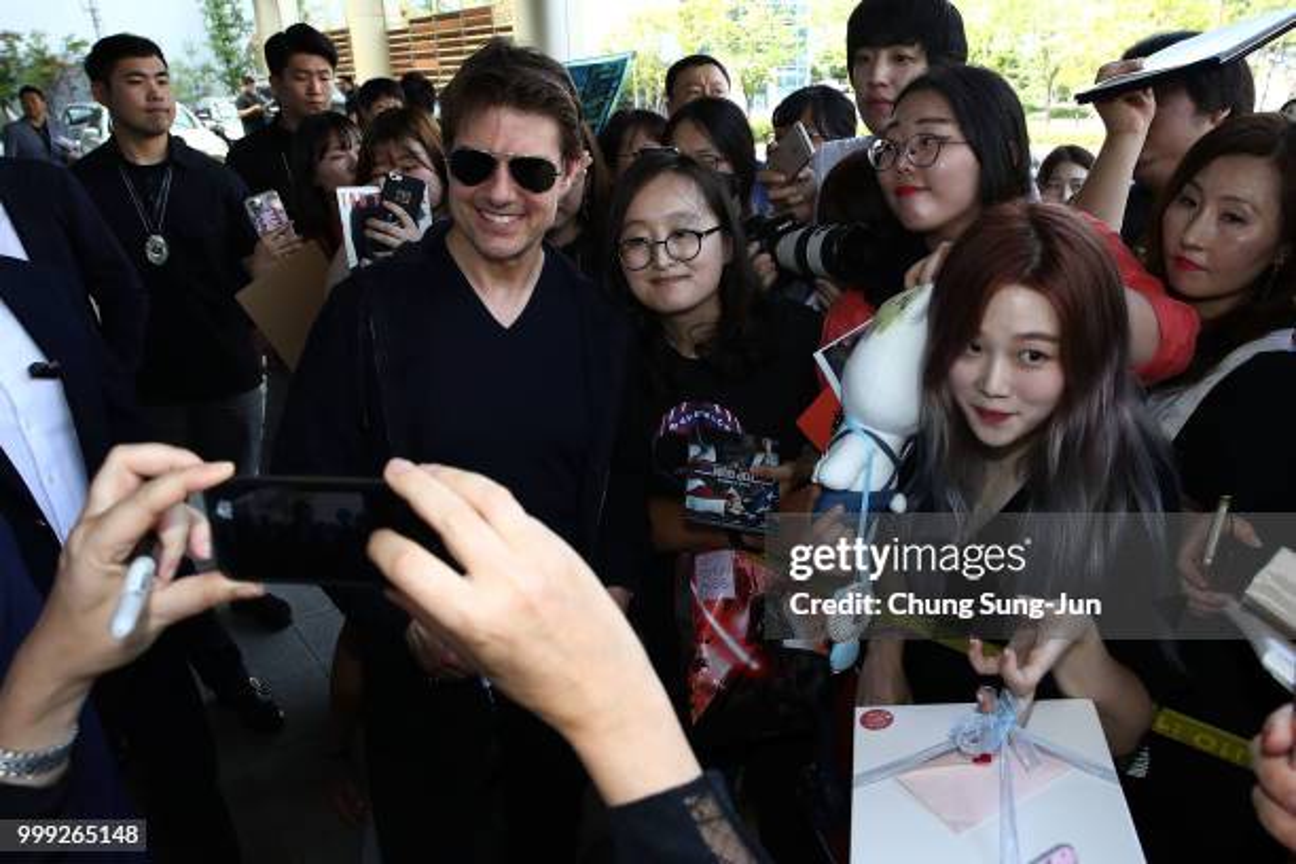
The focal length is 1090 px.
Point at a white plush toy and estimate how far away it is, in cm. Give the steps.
Position in the image: (873, 433)
Edges: (835, 670), (903, 293)
Span in pixels = √((903 − 835)² + (670 − 293)²) = 383 px
True span ≈ 42.9 cm
Distance = focal length × true span ÷ span in pixels = 1090 × 42.9 ÷ 383 = 122.1 cm
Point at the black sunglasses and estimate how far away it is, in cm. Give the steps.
Position in the image: (517, 168)
Edges: (450, 162), (558, 174)
Span in pixels = √((558 − 450)² + (174 − 162)²) = 109 px
True span ≈ 13.4 cm
Distance = focal length × true span ÷ span in pixels = 1090 × 13.4 ÷ 109 = 134.0 cm
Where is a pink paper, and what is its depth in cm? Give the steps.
Position in the image: (975, 786)
Edges: (909, 793), (1070, 769)
Span in pixels = √((1070 − 909)² + (793 − 769)²) = 163 px
True span ≈ 14.5 cm
Distance = focal length × true span ÷ span in pixels = 1090 × 14.5 ÷ 163 = 97.0 cm
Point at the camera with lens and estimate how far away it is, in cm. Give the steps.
Position in the image: (824, 248)
Edges: (744, 231), (894, 259)
Span in pixels = √((894 − 744)² + (259 − 231)²) = 153 px
True span ≈ 22.6 cm
Distance = focal length × true span ÷ span in pixels = 1090 × 22.6 ÷ 153 = 161.0 cm
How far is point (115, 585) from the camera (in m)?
0.75
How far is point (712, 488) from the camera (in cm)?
147.1
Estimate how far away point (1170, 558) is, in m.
1.20
